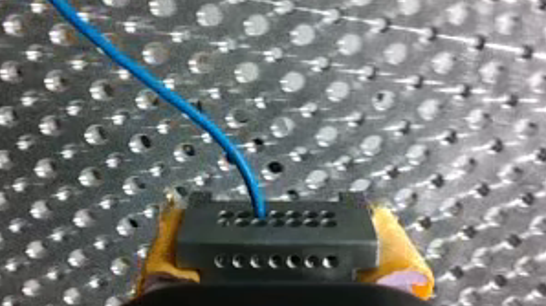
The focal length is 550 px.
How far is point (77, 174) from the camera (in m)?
0.25
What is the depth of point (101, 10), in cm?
23.2
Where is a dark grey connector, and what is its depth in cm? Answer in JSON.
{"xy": [277, 239], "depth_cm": 11.0}
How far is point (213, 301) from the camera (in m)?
0.08
